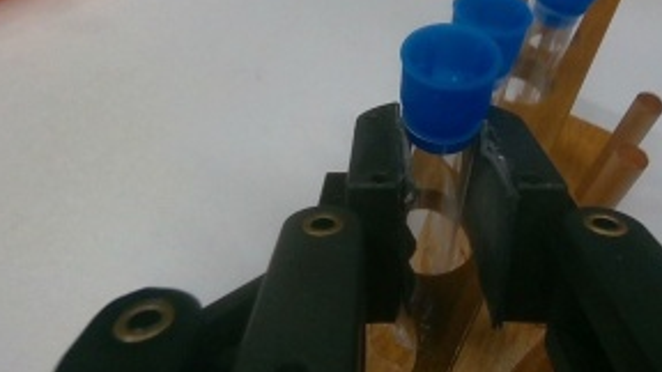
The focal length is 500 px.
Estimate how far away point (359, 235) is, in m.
0.067
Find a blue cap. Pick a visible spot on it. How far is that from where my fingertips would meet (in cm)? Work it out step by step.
Where the fingertips would meet: at (424, 150), depth ≈ 11.2 cm
Blue cap: at (449, 53), depth ≈ 7.6 cm
Ahead = object depth - fingertip depth = 7.6 - 11.2 = -3.6 cm
Right of the fingertips ≈ 0.1 cm
Down from the fingertips ≈ -1.7 cm
Distance = √(ahead² + right² + down²) = √((-3.6)² + 0.1² + (-1.7)²) = 4.0 cm
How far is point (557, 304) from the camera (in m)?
0.073
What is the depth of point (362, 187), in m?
0.074
